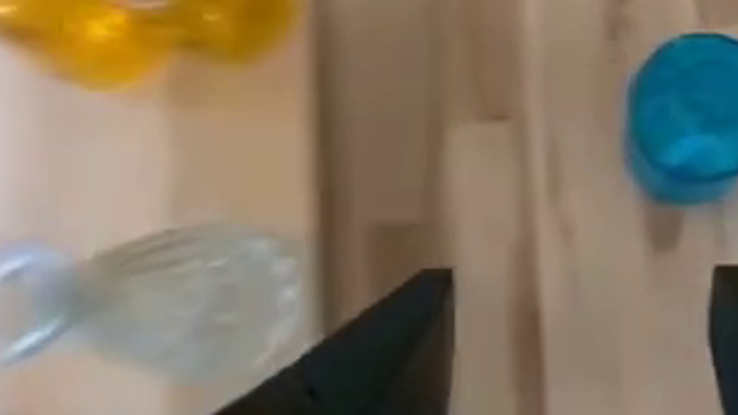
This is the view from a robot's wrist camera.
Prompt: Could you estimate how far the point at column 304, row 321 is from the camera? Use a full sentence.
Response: The point at column 304, row 321 appears at a camera distance of 37.8 centimeters.

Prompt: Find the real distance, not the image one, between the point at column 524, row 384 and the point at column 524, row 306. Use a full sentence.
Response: The vector from the point at column 524, row 384 to the point at column 524, row 306 has a length of 3.8 centimeters.

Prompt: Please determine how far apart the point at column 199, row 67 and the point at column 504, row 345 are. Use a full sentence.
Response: A straight line from the point at column 199, row 67 to the point at column 504, row 345 would be 20.5 centimeters long.

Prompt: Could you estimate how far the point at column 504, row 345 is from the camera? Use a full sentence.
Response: The distance between the lens and the point at column 504, row 345 is 39.5 centimeters.

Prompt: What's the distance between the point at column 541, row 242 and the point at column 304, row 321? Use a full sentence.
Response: The point at column 304, row 321 lies at a distance from the point at column 541, row 242 of about 12.1 centimeters.

